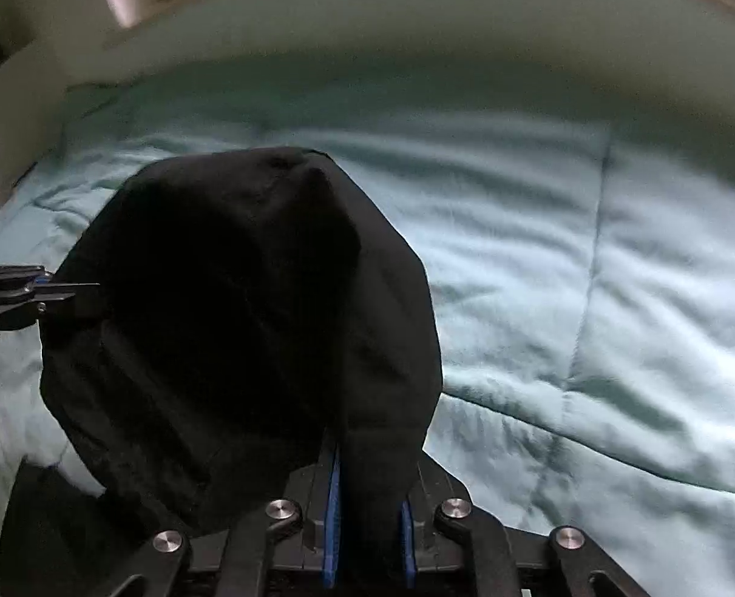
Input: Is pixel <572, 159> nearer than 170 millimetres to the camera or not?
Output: Nope
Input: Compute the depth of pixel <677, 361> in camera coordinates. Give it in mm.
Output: Around 188 millimetres
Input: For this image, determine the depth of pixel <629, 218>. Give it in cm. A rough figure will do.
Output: Around 25 centimetres
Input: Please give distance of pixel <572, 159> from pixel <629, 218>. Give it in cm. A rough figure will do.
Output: Around 7 centimetres
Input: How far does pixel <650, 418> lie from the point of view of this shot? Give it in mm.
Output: Around 178 millimetres
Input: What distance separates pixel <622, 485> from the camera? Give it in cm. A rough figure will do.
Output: Around 17 centimetres
